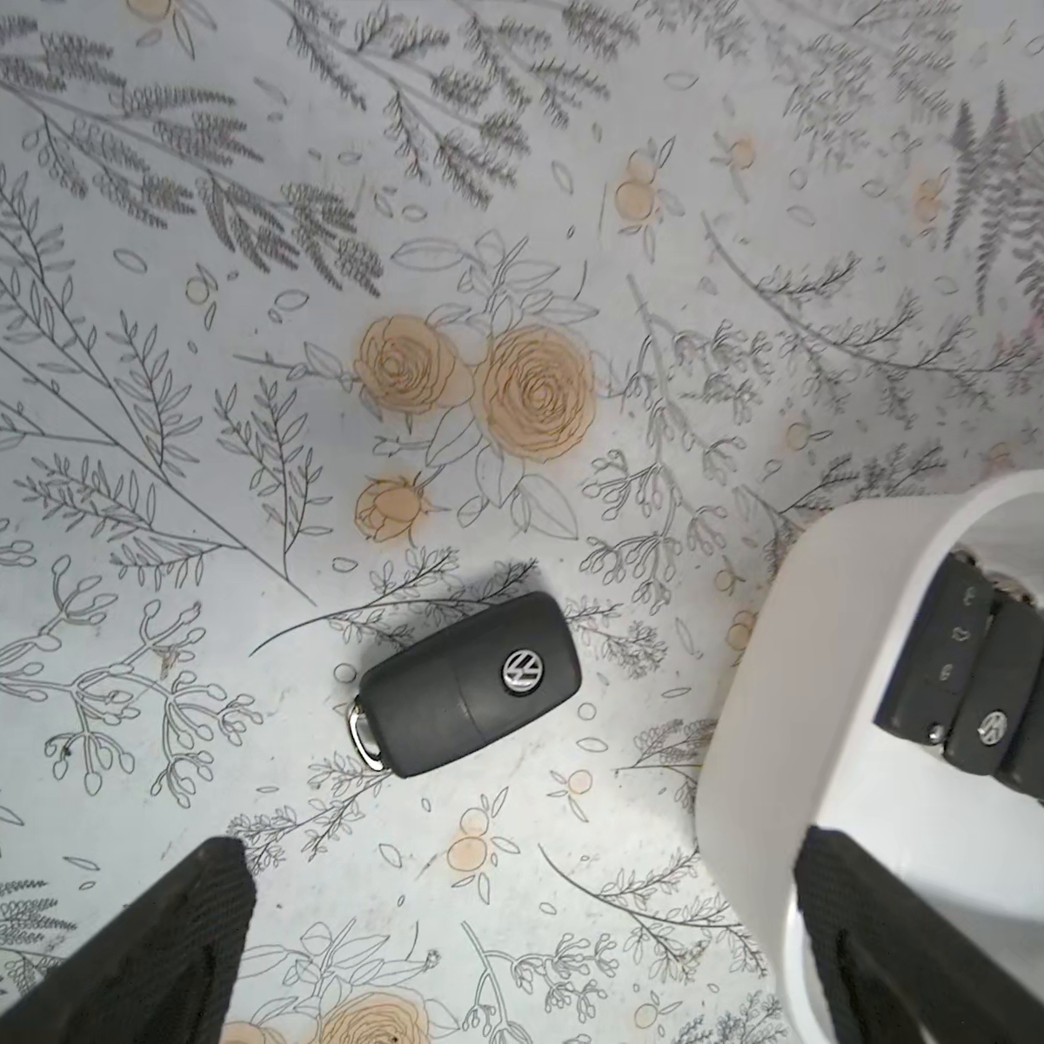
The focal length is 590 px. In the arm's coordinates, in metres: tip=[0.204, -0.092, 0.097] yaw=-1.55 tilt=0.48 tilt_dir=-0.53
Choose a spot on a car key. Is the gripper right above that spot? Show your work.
Car key: pixel (489, 672)
Where the gripper would land: (444, 697)
Error right in the image ≈ 0.013 m
Error up in the image ≈ 0.006 m
Image right, in the arm's axes = (cos(yaw), sin(yaw)) = (cos(-1.55), sin(-1.55)) = (0.021, -1.000)
Image up, in the arm's axes = (-sin(yaw), cos(yaw)) = (1.000, 0.021)
Move = error right * image right + error up * image up = 0.013 * (0.021, -1.000) + 0.006 * (1.000, 0.021) = (0.006, -0.013) m
New position = tip + move = (0.204, -0.092) + (0.006, -0.013) = (0.210, -0.105) m
Distance to move = sqrt(0.006^2 + (-0.013)^2) = 0.014 m
Lined up (within 0.02 m)? 0.014 < 0.02, so yes
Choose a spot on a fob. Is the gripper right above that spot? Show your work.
Fob: pixel (1011, 654)
Where the gripper would land: (444, 697)
Error right in the image ≈ 0.210 m
Error up in the image ≈ -0.002 m
Image right, in the arm's axes = (cos(yaw), sin(yaw)) = (cos(-1.55), sin(-1.55)) = (0.021, -1.000)
Image up, in the arm's axes = (-sin(yaw), cos(yaw)) = (1.000, 0.021)
Move = error right * image right + error up * image up = 0.210 * (0.021, -1.000) + (-0.002) * (1.000, 0.021) = (0.002, -0.210) m
New position = tip + move = (0.204, -0.092) + (0.002, -0.210) = (0.206, -0.302) m
Distance to move = sqrt(0.002^2 + (-0.210)^2) = 0.210 m
Lined up (within 0.02 m)? 0.210 >= 0.02, so no
